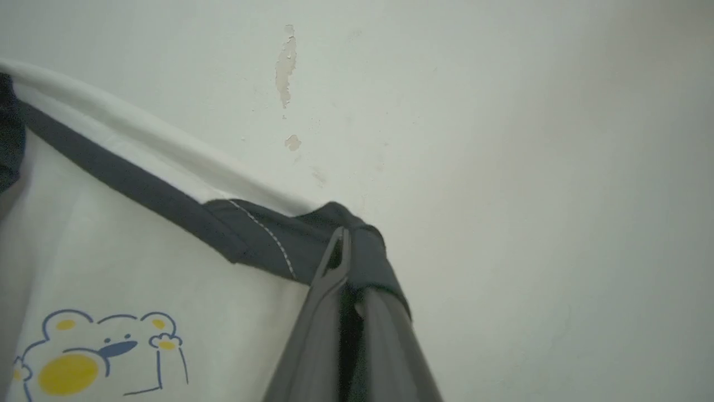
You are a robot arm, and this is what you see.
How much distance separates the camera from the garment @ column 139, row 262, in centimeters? 18.5
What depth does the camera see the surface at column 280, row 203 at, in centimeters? 20.5
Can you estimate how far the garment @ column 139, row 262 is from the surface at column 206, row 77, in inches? 5.5
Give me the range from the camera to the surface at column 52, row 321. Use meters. 0.169
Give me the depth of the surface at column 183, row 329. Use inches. 7.5
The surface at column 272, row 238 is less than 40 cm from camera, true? Yes
